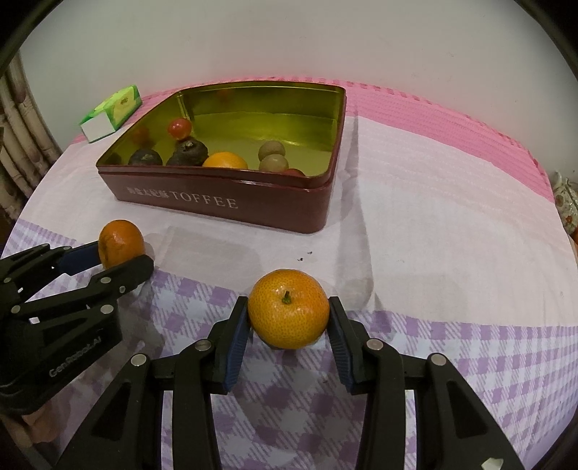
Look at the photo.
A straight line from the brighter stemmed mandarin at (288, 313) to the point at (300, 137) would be 19.9 centimeters long.
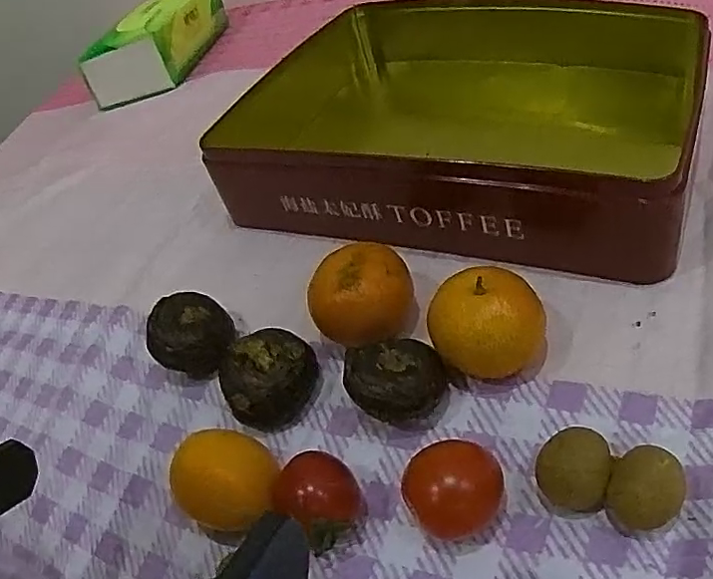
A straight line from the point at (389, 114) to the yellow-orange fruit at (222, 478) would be 25.7 centimeters long.
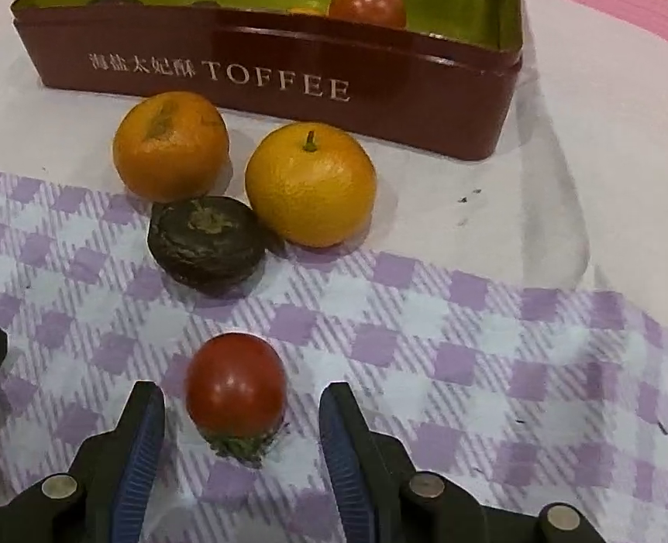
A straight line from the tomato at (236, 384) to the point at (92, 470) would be 4.1 centimeters long.
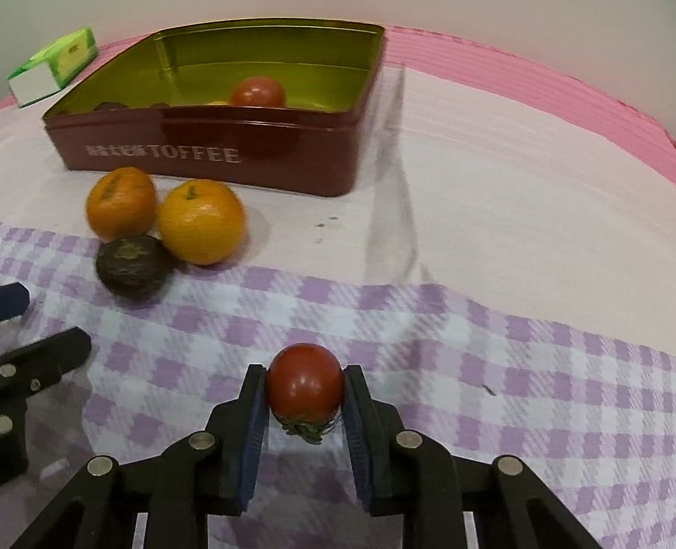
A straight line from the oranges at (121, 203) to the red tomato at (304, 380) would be 12.4 centimeters long.
